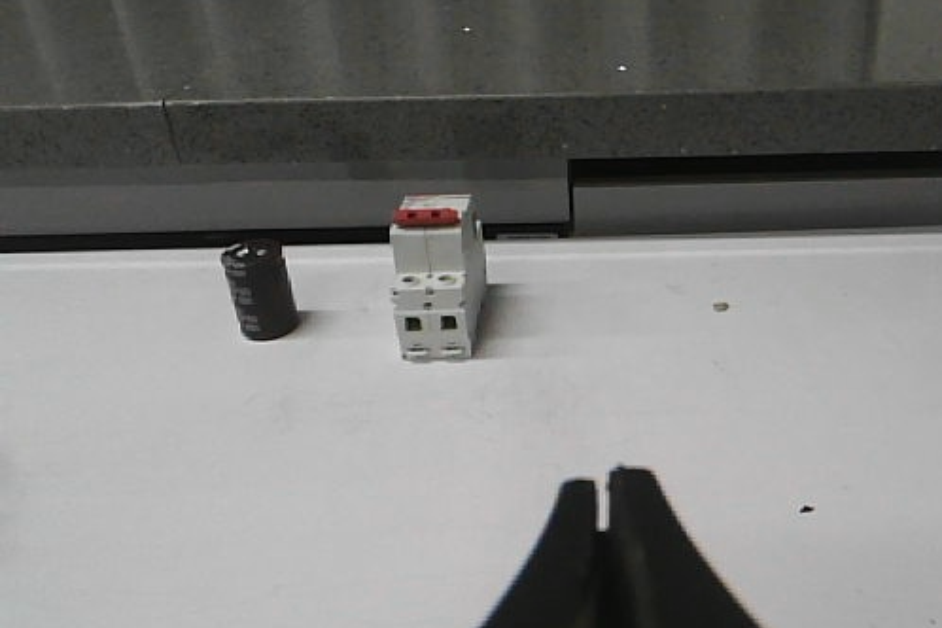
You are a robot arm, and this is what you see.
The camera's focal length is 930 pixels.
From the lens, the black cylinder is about 47 centimeters away.
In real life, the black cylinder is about 5 centimeters long.
